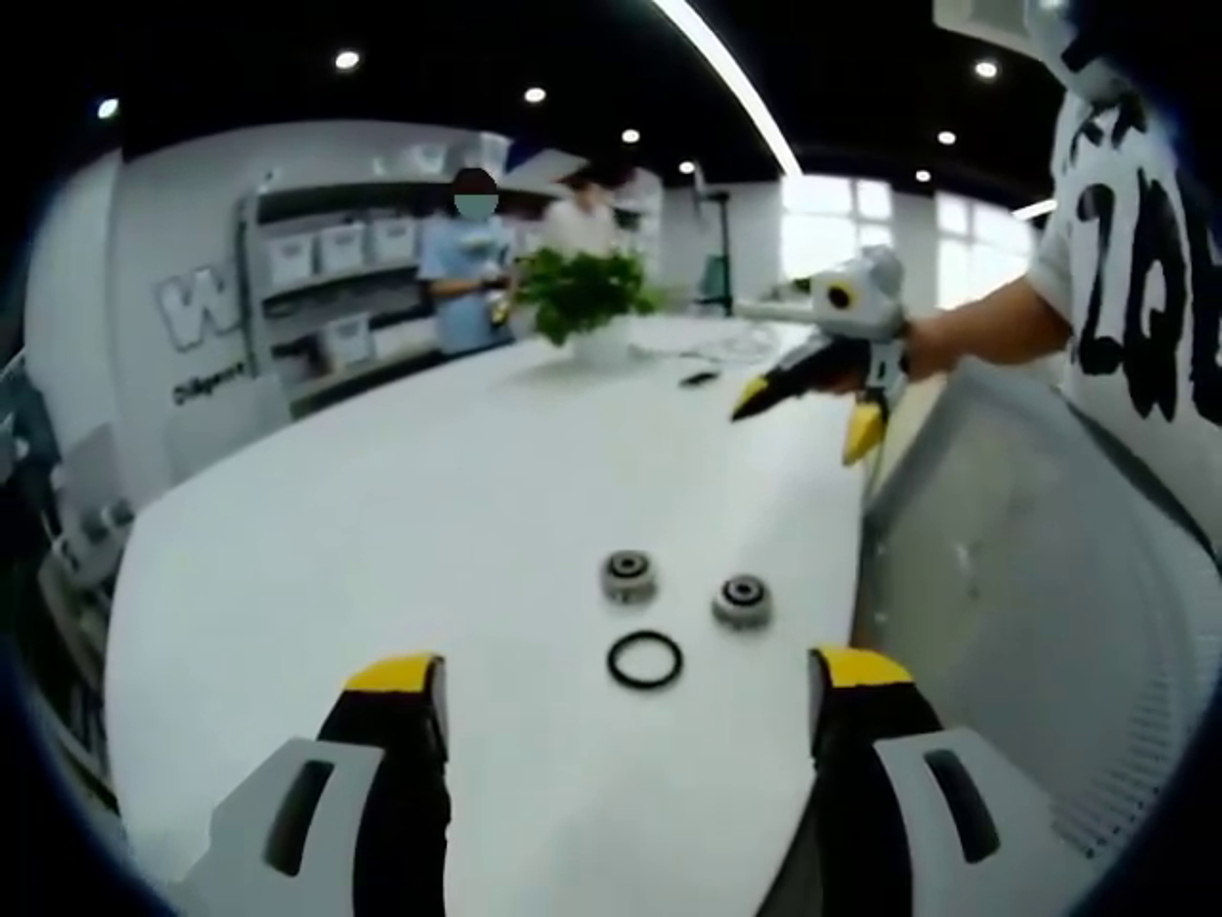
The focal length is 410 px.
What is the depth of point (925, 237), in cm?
320.3
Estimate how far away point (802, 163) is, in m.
3.638
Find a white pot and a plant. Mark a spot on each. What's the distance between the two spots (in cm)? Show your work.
White pot: at (604, 348), depth ≈ 93.6 cm
Plant: at (579, 291), depth ≈ 84.5 cm
Offset in the image plane ≈ 12.3 cm
Depth offset = 93.6 - 84.5 = 9.1 cm
Distance = √(offset in the image plane² + depth offset²) = √(12.3² + 9.1²) = 15.3 cm
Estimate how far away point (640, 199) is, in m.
3.942
